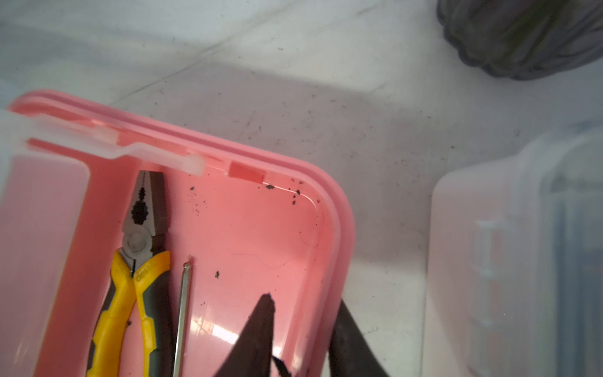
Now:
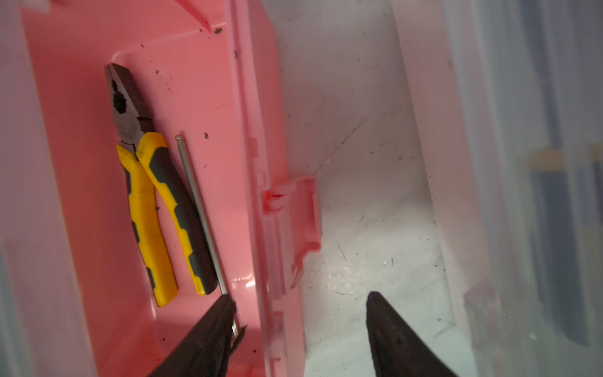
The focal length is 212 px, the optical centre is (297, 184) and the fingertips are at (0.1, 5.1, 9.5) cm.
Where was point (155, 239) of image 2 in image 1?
[108, 367]
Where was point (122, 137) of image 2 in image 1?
[125, 247]
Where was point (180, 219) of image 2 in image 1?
[152, 365]
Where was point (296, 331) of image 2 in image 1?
out of view
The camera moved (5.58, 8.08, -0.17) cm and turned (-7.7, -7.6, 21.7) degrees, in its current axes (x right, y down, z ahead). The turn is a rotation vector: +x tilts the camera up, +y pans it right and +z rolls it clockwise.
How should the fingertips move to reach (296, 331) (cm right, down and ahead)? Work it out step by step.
Same point in image 1: out of view, so can't triangulate
Estimated depth: about 15.2 cm
Right of the camera: about 0.0 cm
Down from the camera: about 9.9 cm
Offset = (right, down, depth) - fingertips = (0.0, 9.9, 15.2) - (0.1, 5.1, 9.5) = (-0.1, 4.8, 5.7) cm
Between the fingers? no
